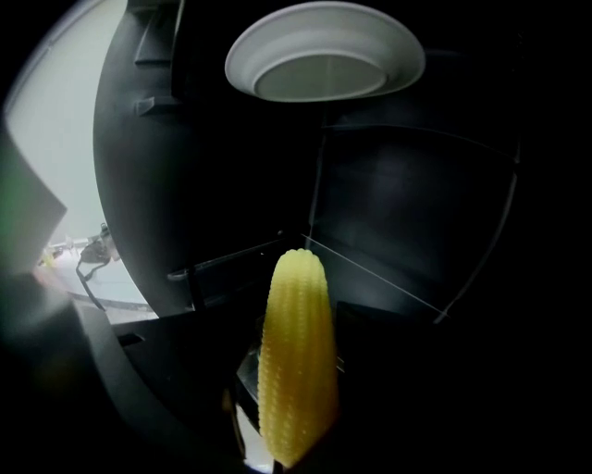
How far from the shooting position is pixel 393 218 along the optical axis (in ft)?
0.589

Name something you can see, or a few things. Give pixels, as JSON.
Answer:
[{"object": "white bowl", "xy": [324, 52]}, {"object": "yellow corn", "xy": [299, 356]}]

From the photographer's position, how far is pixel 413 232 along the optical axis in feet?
0.534

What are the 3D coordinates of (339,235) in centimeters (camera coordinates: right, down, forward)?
(7.9, 0.2, 24.9)

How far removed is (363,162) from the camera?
0.188 meters

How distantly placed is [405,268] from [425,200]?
4.06 inches

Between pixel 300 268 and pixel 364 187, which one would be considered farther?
pixel 364 187

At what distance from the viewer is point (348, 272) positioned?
0.827 feet

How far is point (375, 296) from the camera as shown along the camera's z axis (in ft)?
0.726

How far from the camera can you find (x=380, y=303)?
0.703 ft

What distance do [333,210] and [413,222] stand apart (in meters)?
0.130

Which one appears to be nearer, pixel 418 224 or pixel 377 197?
pixel 418 224

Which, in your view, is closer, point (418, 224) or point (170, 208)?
point (170, 208)

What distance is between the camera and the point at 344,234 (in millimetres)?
242

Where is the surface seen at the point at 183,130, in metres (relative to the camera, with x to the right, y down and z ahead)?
(-0.118, -0.109, 0.101)

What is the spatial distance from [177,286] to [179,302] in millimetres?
31

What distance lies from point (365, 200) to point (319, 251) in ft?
0.442

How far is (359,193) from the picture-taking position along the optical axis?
0.206m
